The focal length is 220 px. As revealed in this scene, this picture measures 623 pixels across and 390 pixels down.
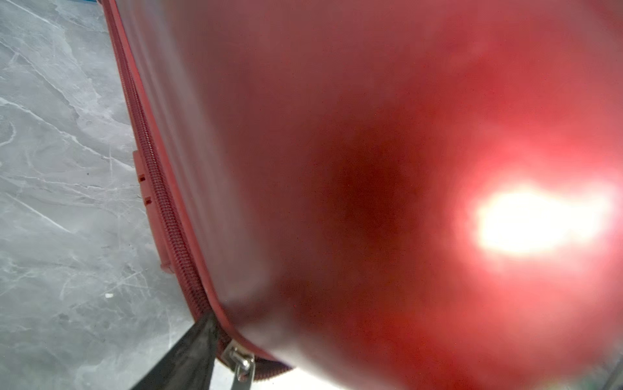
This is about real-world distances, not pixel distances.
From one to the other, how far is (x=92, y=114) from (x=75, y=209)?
114mm

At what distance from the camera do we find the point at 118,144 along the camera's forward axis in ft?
0.809

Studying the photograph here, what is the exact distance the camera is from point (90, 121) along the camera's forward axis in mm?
247

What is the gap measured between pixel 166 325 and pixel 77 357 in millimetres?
61

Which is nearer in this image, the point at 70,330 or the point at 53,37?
the point at 70,330

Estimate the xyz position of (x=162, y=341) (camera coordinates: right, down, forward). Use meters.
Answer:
(-0.119, 0.116, 0.186)

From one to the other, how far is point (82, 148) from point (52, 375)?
0.196 m

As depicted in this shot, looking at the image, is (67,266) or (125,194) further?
(125,194)

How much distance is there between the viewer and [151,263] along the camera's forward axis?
208mm

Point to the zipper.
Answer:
(161, 202)

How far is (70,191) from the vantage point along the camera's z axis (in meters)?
0.212

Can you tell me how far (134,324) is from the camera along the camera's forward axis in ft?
0.607

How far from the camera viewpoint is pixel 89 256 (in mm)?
195

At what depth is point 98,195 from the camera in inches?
8.60

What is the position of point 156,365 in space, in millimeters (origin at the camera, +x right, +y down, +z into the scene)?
(-42, 46, 63)

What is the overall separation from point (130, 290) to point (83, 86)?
9.61 inches

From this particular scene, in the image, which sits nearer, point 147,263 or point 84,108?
point 147,263

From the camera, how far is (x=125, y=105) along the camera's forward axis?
269 millimetres
